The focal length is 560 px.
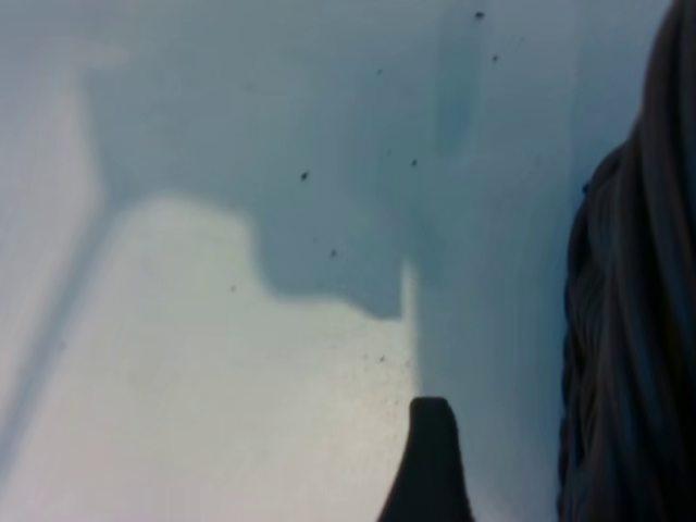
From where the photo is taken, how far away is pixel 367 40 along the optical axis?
140 millimetres

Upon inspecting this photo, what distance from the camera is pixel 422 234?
6.03 inches

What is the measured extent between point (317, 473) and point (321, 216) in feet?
0.261

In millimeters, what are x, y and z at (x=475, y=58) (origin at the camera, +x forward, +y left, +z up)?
(142, -30, 47)

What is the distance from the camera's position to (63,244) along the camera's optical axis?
15.4cm

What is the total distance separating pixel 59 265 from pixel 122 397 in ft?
0.139

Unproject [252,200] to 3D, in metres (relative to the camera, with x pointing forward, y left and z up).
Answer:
(0.150, 0.027, 0.012)

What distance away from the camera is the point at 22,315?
0.523 ft

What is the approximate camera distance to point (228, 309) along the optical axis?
0.520 ft

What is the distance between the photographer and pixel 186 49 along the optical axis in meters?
0.141

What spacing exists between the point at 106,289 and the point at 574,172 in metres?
0.131

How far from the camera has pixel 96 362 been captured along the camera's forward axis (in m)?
0.163

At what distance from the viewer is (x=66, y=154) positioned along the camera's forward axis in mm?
148

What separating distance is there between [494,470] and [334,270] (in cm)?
7.9

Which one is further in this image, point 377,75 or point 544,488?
point 544,488

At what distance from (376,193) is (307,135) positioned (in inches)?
0.93

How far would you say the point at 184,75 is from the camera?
0.142m

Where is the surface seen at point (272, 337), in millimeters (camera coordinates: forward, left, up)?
(161, 24, -26)

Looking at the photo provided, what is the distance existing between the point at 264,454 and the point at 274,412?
1.4 cm
